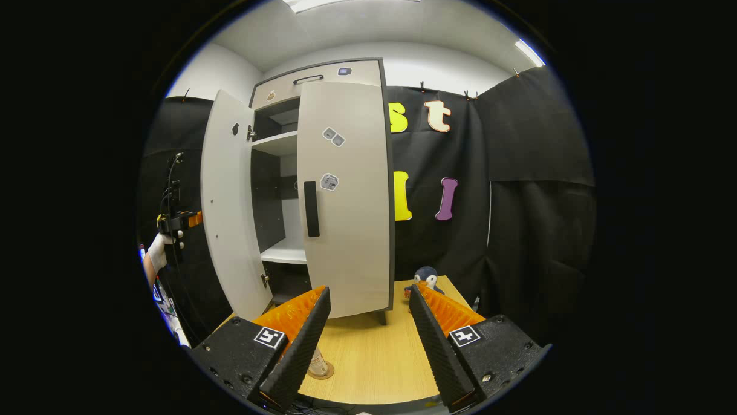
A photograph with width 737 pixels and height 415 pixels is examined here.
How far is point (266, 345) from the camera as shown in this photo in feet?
0.174

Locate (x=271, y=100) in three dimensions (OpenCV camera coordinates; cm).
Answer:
(-34.3, -43.9, 52.0)

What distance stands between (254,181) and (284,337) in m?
0.711

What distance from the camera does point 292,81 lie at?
494 millimetres

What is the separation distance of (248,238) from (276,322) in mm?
625

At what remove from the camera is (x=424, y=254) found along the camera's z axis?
1.160 metres

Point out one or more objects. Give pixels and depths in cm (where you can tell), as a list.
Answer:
- tall grey cabinet [317, 72]: 48.8 cm
- small penguin toy [427, 276]: 68.9 cm
- round coaster [325, 374]
- wooden table [370, 356]: 44.3 cm

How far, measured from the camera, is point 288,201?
851mm

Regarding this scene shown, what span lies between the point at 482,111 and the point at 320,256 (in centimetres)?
148.8

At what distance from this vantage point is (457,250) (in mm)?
1187

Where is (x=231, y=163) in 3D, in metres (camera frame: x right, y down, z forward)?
(-0.437, -0.168, 0.484)

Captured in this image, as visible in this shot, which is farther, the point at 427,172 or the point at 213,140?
the point at 427,172

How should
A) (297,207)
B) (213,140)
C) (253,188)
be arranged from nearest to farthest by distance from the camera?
1. (213,140)
2. (253,188)
3. (297,207)

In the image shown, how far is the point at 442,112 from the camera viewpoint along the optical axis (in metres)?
1.057

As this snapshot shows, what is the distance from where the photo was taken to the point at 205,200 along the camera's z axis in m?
0.382

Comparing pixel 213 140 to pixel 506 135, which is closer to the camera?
pixel 213 140

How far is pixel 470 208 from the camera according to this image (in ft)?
3.806

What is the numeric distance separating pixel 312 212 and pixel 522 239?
122.5 cm
